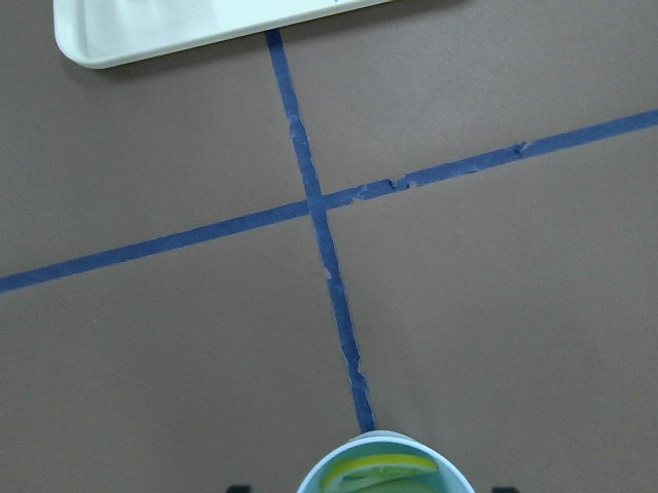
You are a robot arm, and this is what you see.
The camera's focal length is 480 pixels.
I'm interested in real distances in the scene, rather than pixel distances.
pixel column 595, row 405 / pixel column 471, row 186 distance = 14.0cm
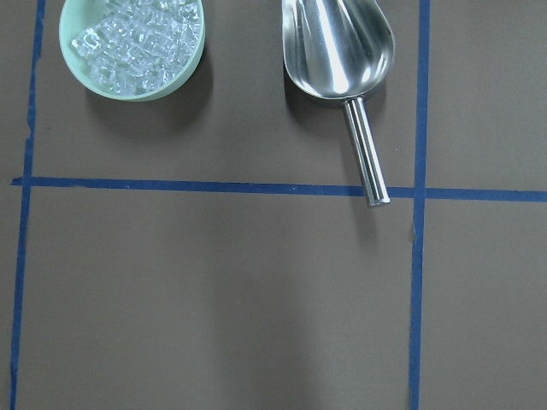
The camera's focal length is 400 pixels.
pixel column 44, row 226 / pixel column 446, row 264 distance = 40.3cm
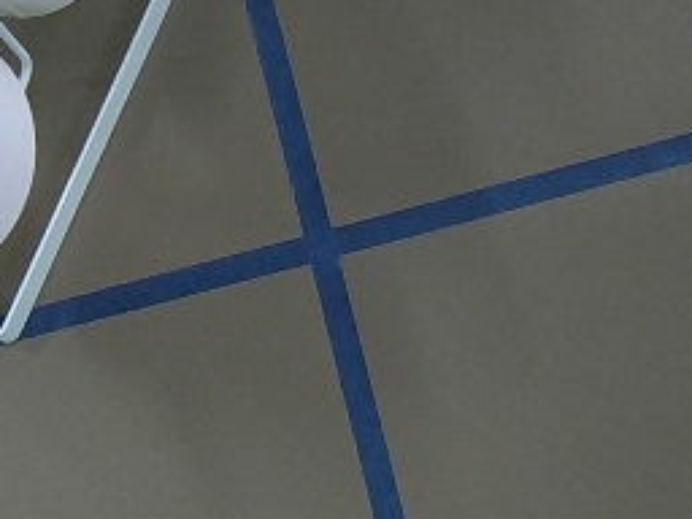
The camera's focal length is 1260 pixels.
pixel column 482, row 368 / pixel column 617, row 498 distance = 6.1cm
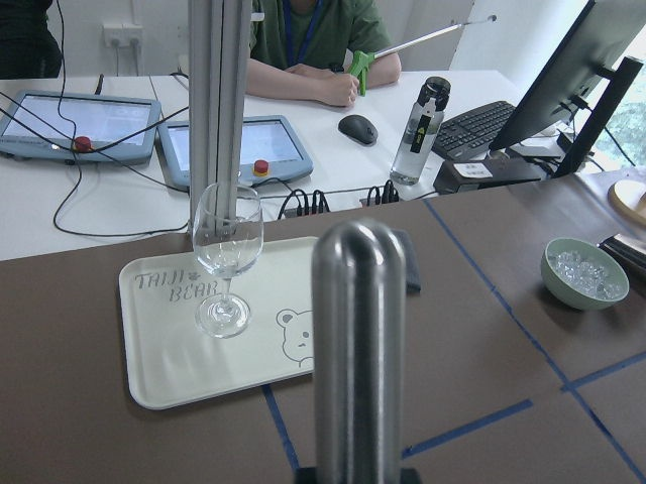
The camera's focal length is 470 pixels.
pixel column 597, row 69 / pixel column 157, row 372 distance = 109.1cm
